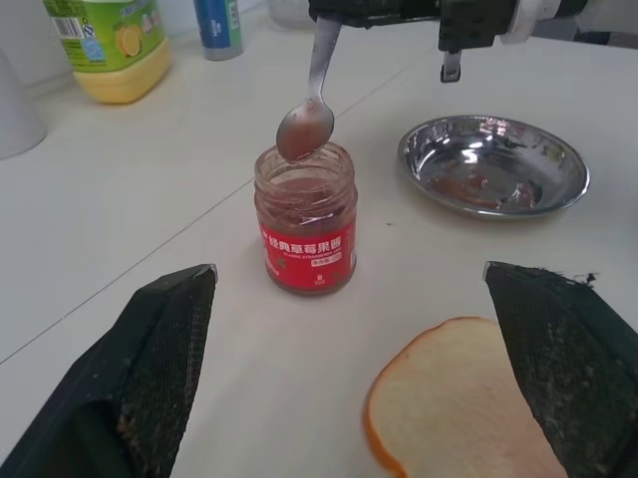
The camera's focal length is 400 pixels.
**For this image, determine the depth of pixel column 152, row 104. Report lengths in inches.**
Approximately 18.3 in

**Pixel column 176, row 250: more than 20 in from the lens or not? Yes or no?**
No

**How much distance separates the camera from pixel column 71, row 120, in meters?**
Approximately 0.439 m

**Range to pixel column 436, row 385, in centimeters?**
Approximately 19.6 cm

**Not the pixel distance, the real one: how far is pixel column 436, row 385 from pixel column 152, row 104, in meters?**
Approximately 0.441 m

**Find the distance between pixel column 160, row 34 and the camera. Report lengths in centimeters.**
Approximately 51.4 cm

